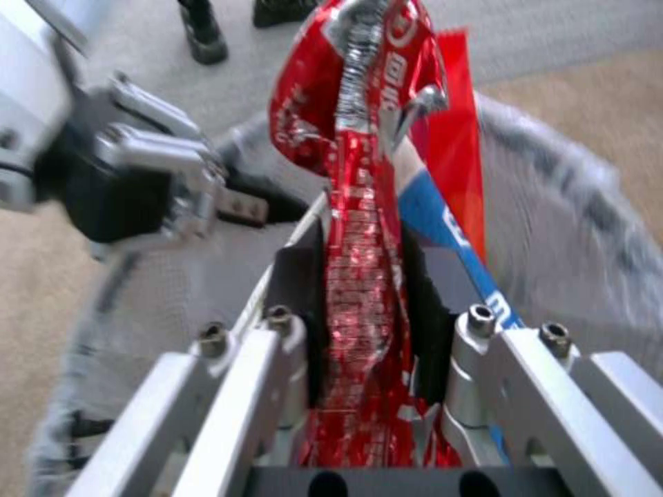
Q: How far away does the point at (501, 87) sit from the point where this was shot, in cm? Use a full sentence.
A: In camera coordinates, the point at (501, 87) has a depth of 85.1 centimetres.
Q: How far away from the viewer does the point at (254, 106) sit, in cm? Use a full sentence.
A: The point at (254, 106) has a depth from the camera of 93.3 centimetres.
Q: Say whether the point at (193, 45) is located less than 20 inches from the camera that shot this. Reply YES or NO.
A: NO
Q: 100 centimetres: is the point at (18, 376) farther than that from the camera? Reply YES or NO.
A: NO
